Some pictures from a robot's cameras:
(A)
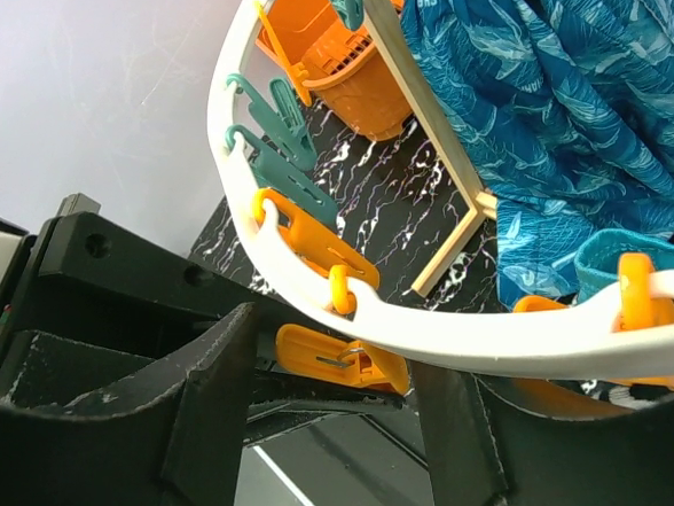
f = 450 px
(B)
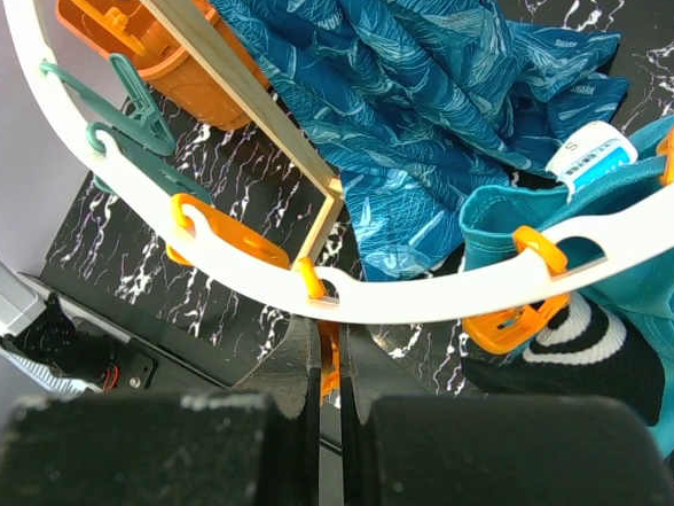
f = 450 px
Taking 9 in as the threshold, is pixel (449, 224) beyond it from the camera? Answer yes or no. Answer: yes
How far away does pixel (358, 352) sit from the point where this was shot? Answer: 3.9 in
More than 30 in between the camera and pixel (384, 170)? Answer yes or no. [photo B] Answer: no
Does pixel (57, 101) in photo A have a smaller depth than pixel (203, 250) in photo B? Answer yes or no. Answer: no
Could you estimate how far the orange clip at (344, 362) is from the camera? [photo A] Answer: 7.0 in
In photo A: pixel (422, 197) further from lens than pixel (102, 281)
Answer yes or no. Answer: yes
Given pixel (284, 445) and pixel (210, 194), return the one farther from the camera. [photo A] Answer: pixel (210, 194)
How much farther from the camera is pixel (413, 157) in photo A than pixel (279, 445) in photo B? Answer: 25.1 in
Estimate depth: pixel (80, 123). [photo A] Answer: 28.8 in
